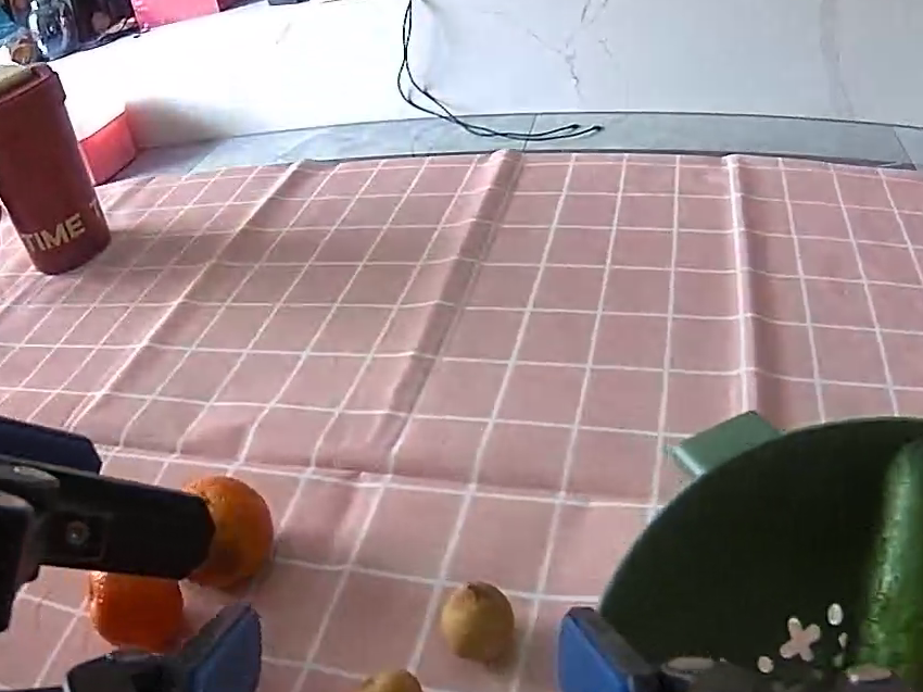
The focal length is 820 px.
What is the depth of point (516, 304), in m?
0.445
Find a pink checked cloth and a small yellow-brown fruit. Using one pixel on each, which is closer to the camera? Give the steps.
Pink checked cloth: pixel (452, 366), depth ≈ 41.3 cm
Small yellow-brown fruit: pixel (476, 620), depth ≈ 27.3 cm
Compare the depths: 27.3 < 41.3
Closer: small yellow-brown fruit
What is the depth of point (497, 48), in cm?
159.2
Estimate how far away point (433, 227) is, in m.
0.527
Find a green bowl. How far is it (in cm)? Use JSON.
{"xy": [765, 542], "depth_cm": 23.5}
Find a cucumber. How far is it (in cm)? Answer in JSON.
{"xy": [910, 630], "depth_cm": 19.1}
